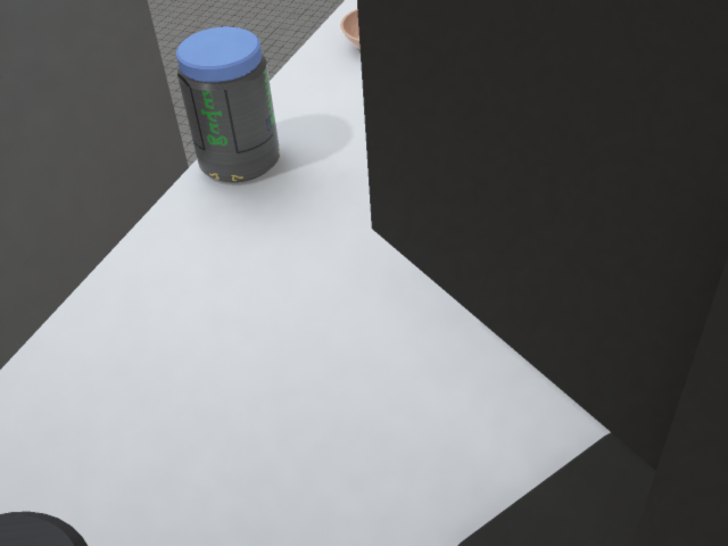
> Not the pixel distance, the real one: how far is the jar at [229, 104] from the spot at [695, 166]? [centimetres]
48
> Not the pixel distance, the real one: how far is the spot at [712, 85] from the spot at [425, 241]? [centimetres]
22
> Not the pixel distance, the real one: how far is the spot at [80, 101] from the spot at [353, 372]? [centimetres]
71
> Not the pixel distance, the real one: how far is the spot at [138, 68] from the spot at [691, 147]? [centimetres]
105
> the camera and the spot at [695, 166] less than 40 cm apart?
yes
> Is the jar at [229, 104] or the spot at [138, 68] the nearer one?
jar at [229, 104]
